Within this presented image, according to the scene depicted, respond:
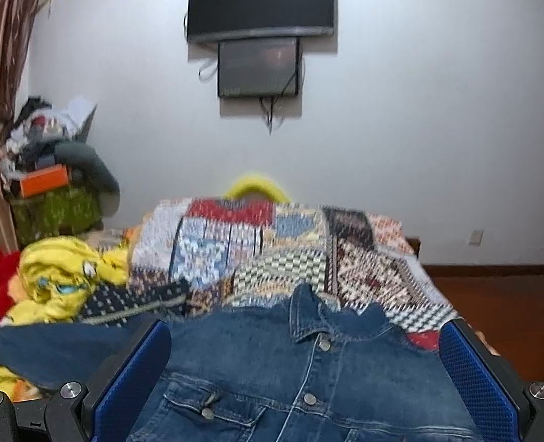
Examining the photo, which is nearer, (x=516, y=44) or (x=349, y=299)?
(x=349, y=299)

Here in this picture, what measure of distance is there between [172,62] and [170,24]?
0.223 meters

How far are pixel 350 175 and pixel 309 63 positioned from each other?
602 mm

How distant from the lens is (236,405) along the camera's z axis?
1.097 feet

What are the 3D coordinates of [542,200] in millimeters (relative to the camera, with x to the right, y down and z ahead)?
(1617, -149, 1405)

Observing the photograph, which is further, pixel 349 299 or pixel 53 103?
pixel 53 103

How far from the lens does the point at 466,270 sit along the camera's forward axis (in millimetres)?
1617

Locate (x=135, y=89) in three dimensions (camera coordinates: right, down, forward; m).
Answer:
(-0.779, -0.738, 1.566)

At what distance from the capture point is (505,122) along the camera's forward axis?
4.314 ft

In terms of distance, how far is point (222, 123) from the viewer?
1573 millimetres

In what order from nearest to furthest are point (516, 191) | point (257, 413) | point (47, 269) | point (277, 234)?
1. point (257, 413)
2. point (47, 269)
3. point (277, 234)
4. point (516, 191)

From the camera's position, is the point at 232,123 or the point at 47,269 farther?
the point at 232,123

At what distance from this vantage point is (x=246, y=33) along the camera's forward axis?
52.15 inches

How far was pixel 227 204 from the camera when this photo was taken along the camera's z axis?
929 millimetres

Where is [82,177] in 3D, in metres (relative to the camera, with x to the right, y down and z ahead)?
(-1.084, -0.255, 1.575)

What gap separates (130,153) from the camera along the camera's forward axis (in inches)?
66.95

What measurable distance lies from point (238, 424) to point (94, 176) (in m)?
1.707

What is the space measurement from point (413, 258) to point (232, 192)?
42.25 inches

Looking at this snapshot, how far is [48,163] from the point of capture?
4.395 feet

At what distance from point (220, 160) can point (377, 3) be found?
3.779ft

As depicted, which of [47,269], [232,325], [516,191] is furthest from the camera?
[516,191]

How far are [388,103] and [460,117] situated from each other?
397 millimetres

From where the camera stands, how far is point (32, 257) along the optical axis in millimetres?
582
